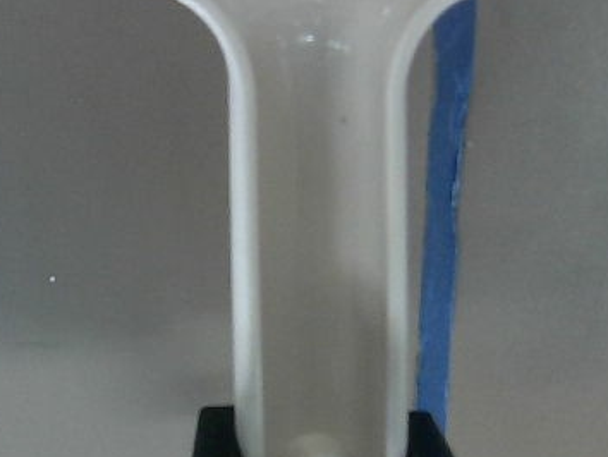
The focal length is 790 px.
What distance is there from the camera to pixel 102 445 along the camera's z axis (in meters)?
0.212

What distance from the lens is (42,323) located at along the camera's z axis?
20.4 cm

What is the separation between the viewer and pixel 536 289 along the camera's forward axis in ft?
0.725

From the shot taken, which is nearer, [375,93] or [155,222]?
[375,93]

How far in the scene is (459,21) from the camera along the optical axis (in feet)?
0.669

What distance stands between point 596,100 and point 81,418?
0.525ft

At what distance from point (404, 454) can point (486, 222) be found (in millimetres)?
92

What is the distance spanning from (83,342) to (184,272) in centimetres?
3.3

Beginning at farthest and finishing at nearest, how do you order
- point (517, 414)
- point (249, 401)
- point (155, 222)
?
1. point (517, 414)
2. point (155, 222)
3. point (249, 401)

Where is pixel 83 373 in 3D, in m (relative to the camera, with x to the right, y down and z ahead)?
(-0.059, 0.039, 0.208)

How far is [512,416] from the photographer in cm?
22.7

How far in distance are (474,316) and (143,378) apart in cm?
9.2

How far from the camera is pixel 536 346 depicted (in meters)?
0.224

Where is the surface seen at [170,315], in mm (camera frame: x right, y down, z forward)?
(-35, 23, 209)

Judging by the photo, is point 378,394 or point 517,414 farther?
point 517,414

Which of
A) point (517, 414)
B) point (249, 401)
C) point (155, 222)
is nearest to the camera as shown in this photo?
point (249, 401)

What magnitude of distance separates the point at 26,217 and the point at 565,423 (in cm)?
16.0

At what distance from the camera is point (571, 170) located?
21.6cm

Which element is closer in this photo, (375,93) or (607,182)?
(375,93)

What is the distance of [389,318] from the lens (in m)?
0.148

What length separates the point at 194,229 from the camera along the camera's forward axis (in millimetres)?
206

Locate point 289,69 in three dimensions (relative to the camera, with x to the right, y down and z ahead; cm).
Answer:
(-0.3, -3.1, 15.7)

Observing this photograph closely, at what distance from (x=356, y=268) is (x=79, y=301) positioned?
8.5 centimetres
